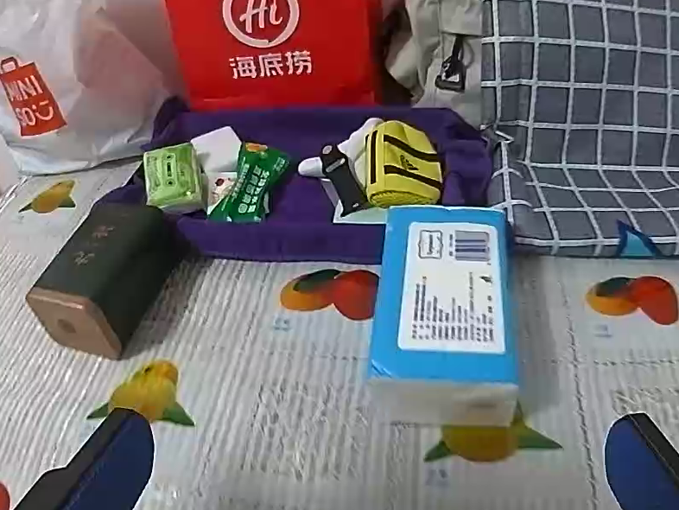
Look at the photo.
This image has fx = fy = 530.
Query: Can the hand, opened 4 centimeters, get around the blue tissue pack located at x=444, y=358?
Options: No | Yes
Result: No
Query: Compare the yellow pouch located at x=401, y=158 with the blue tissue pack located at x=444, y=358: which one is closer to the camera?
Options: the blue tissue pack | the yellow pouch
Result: the blue tissue pack
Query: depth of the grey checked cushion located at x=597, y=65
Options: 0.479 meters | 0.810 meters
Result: 0.479 meters
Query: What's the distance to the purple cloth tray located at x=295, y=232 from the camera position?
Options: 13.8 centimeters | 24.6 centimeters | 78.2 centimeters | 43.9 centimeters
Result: 43.9 centimeters
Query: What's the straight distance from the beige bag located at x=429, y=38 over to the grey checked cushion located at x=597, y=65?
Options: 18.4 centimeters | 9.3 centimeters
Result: 18.4 centimeters
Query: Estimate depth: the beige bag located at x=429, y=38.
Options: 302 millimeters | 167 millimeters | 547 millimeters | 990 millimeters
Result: 547 millimeters
